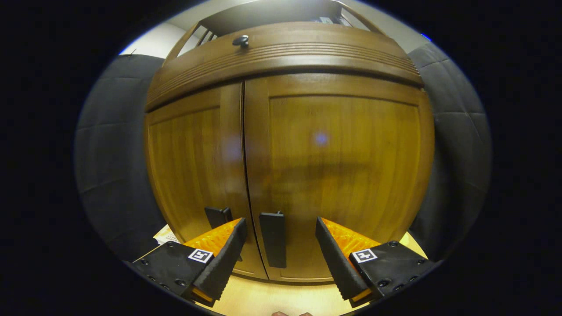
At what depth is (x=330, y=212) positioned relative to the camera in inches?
6.63

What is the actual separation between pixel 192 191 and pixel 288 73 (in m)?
0.255

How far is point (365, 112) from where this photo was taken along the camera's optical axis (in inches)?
5.32

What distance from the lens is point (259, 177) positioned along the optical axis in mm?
176

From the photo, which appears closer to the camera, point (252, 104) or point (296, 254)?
point (252, 104)

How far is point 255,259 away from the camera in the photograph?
21.7 cm

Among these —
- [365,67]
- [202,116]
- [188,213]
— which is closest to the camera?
[365,67]

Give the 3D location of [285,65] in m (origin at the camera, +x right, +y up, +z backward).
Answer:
(0.004, 0.139, -0.140)

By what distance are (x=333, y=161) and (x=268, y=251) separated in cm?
18.1

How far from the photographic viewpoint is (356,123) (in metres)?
0.141

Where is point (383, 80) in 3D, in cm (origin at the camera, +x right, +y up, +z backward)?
(13.6, 12.3, -12.1)

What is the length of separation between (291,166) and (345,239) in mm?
107

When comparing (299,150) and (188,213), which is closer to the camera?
(299,150)

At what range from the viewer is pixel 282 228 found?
15.9 cm

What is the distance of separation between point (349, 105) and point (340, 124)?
30mm

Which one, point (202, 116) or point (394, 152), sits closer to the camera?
point (394, 152)

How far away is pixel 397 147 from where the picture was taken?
13.4 cm

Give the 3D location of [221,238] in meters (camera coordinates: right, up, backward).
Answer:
(-0.053, -0.076, -0.096)

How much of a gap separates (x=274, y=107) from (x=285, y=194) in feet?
0.400

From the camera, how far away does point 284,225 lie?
0.158 metres

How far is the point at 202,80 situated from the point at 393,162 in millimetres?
305

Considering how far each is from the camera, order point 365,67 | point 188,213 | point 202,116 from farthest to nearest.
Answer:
1. point 188,213
2. point 202,116
3. point 365,67

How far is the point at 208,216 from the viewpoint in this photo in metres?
0.166
